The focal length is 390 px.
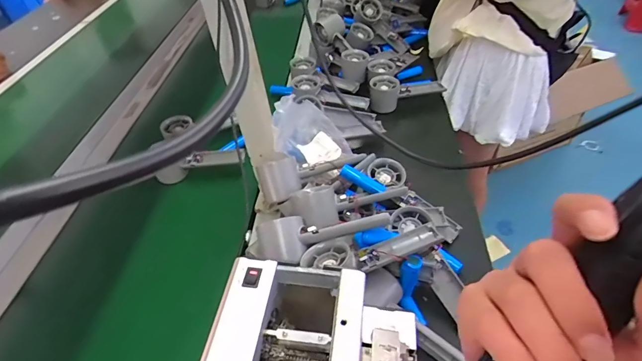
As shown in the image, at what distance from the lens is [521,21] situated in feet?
2.505

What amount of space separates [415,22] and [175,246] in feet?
2.717

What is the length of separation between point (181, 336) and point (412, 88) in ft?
2.236

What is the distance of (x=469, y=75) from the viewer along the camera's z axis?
0.864 m

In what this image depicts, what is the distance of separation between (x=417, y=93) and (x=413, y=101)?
1.9cm

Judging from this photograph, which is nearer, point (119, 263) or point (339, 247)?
point (339, 247)

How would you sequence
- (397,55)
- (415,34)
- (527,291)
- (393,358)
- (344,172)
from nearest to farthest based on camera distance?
(527,291) → (393,358) → (344,172) → (397,55) → (415,34)

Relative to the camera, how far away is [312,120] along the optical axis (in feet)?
2.100

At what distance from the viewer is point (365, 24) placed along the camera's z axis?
0.933 meters

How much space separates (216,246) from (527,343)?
2.159 feet

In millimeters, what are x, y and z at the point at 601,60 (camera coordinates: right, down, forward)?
(1141, -487, 1589)

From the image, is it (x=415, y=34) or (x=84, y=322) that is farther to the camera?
(x=415, y=34)

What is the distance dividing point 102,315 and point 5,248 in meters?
0.204

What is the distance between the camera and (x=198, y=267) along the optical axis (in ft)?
2.526

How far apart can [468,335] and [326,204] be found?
29.7cm

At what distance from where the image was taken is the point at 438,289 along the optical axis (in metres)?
0.474

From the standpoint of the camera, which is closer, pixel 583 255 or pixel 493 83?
pixel 583 255

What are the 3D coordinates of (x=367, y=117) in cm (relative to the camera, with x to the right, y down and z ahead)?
(8.9, -12.1, 74.5)

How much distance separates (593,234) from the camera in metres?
0.177

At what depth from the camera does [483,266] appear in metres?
0.539

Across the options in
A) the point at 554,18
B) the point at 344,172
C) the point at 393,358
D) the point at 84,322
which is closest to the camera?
the point at 393,358

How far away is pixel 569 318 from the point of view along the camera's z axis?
0.181 m

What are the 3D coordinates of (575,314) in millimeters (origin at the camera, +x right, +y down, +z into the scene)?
(118, 62, 180)
